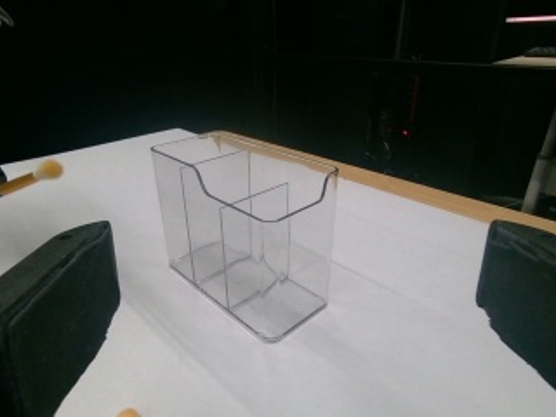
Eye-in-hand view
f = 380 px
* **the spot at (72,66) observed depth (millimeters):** 1088
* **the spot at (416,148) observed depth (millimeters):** 2095
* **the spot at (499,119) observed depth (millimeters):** 1872
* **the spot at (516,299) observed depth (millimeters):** 77
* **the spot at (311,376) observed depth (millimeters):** 216
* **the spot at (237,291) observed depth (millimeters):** 239
